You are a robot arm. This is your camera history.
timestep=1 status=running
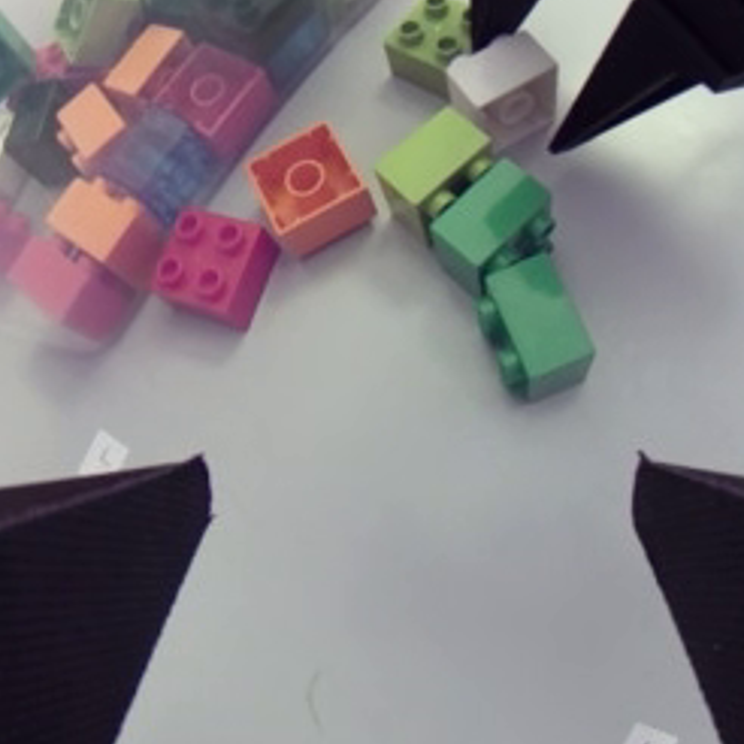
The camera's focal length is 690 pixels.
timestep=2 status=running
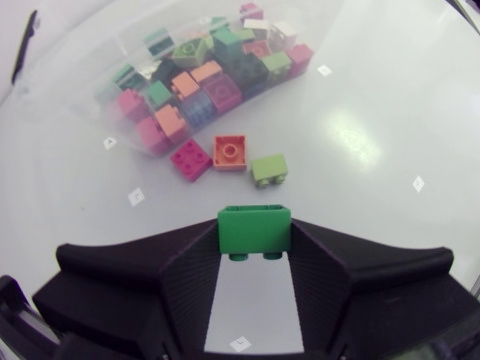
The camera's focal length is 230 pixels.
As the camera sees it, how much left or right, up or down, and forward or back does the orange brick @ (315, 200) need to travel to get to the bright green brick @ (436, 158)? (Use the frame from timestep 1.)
38 mm right / 10 mm up / 16 mm back
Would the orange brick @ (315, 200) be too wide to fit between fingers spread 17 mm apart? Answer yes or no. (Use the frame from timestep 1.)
yes
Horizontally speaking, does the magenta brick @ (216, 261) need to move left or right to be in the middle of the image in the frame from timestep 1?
right
